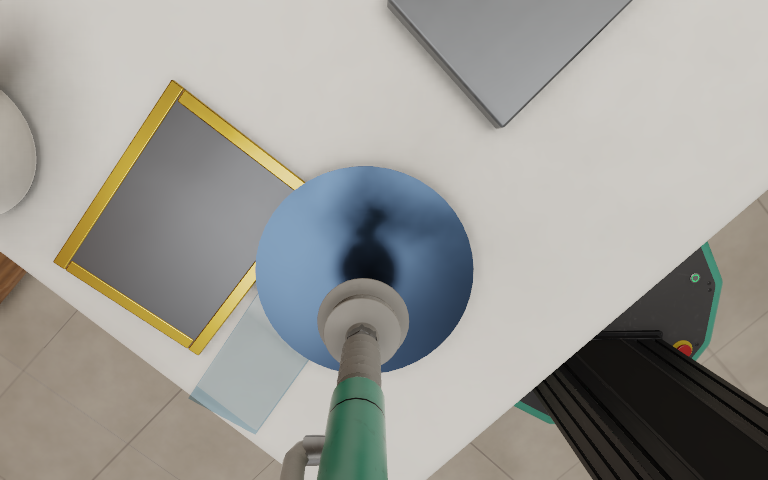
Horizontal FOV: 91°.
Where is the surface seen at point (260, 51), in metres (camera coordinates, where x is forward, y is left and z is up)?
(0.205, 0.066, 0.101)

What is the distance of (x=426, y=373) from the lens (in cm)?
25.2

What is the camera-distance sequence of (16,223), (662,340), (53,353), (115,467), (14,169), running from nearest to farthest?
1. (14,169)
2. (16,223)
3. (662,340)
4. (53,353)
5. (115,467)

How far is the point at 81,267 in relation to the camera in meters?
0.224

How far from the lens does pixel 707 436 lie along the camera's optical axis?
0.528 m

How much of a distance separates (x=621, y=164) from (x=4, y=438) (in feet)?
5.407

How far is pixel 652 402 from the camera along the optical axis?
60.0 centimetres

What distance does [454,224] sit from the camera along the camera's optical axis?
22.1cm

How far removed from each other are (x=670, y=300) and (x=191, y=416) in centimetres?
126.9

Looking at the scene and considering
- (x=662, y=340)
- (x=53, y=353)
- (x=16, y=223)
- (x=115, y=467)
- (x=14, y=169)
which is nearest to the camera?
(x=14, y=169)

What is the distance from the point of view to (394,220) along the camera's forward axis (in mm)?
220

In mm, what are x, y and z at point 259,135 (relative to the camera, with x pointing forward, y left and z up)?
(214, 70, 59)

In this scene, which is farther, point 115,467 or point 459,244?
point 115,467

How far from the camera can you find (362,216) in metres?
0.219

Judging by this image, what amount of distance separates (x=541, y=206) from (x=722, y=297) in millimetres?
1231

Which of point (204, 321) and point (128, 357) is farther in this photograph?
point (128, 357)

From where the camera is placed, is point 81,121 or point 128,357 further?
point 128,357

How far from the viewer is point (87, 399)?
1087 millimetres

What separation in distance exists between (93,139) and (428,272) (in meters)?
0.204

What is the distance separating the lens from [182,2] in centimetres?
19.8

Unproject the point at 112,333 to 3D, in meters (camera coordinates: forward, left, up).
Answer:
(0.241, 0.172, -0.059)

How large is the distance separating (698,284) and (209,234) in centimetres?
96.0

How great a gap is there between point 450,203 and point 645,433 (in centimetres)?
53.7
